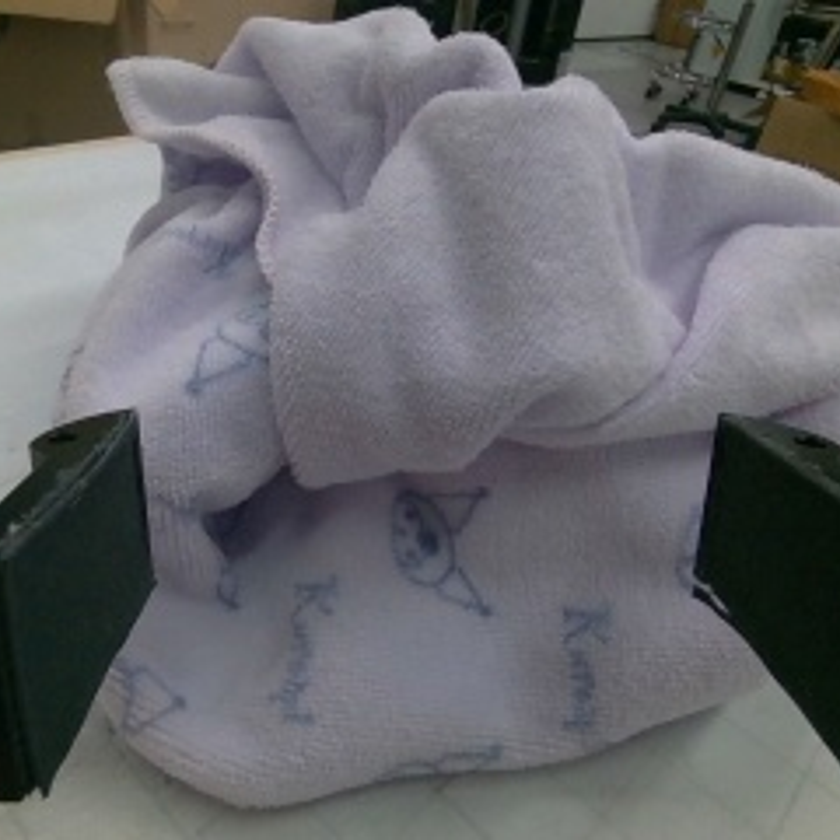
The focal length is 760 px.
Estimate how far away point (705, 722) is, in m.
0.160
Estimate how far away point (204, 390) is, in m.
0.124
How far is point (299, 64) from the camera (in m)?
0.175
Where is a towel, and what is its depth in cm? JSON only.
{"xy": [449, 302], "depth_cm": 12.8}
